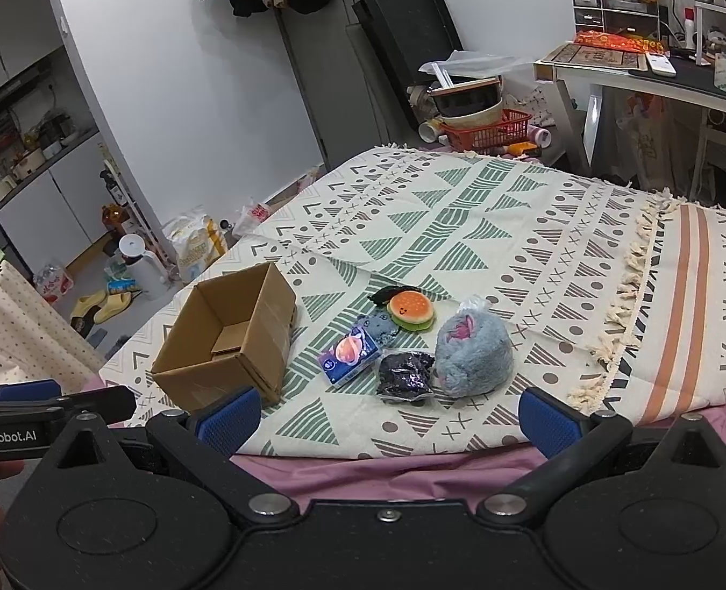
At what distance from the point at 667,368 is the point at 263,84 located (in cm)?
175.1

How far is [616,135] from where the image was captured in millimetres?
843

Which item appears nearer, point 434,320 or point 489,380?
point 489,380

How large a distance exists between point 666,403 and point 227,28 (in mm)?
1795

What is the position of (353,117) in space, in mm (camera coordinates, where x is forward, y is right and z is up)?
(1603, -48, 757)

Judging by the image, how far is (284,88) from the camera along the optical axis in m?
1.631

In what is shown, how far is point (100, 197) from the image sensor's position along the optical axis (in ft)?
6.900

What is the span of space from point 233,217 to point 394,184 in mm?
1080

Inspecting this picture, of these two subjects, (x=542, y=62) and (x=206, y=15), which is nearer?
(x=542, y=62)

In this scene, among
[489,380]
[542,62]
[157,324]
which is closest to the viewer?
[489,380]

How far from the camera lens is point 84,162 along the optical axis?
1.947 meters

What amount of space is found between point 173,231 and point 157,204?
148 millimetres

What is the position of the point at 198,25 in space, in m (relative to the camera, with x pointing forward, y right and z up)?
(1.229, -0.669, 1.058)

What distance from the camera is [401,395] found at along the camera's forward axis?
40.5 centimetres

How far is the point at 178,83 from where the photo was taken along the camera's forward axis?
1.286 metres

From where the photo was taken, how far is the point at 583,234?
20.15 inches

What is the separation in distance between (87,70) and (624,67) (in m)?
1.579

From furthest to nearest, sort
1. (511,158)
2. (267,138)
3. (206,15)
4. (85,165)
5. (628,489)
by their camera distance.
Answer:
(85,165)
(267,138)
(206,15)
(511,158)
(628,489)

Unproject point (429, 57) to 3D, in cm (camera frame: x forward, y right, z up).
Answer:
(92.6, 16.9, 63.3)

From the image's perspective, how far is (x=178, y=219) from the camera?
1416mm

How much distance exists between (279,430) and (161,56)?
4.803 feet

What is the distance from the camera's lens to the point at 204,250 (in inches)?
56.37

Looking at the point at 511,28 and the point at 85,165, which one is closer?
the point at 511,28
